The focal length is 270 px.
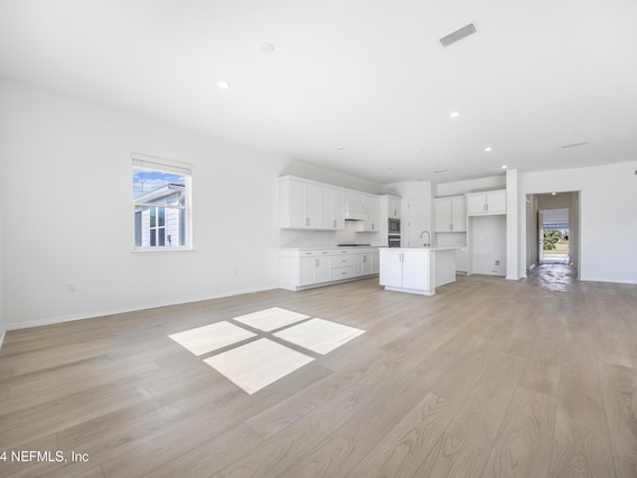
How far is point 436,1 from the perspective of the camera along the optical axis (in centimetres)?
202

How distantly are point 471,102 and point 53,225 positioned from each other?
5457mm

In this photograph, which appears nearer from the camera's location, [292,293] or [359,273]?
[292,293]

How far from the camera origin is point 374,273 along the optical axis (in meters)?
7.53

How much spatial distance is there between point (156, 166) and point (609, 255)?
9.80 m

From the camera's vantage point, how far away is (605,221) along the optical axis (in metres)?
6.44

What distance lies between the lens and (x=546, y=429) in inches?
56.3

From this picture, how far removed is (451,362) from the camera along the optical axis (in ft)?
7.38

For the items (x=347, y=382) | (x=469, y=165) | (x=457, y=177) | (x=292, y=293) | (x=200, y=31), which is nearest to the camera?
(x=347, y=382)

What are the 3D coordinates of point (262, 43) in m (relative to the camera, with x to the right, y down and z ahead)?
(-0.51, -1.79, 2.52)

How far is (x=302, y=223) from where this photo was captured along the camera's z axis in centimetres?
596

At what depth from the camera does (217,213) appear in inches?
192

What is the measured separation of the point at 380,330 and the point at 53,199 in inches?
165

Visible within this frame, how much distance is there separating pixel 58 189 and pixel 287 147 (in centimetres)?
344

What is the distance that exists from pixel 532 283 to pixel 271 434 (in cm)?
707

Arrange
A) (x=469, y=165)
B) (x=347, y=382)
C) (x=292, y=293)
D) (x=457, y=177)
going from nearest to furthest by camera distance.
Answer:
(x=347, y=382) < (x=292, y=293) < (x=469, y=165) < (x=457, y=177)

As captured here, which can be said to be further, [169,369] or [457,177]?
[457,177]

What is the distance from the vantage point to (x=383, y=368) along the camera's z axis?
215cm

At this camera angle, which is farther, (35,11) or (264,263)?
(264,263)

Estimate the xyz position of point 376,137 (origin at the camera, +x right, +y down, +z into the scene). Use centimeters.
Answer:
(105, -182, 489)

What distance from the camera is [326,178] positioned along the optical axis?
706 centimetres

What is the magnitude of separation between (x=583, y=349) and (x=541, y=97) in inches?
116

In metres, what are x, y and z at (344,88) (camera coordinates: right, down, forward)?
(0.31, -1.80, 3.29)
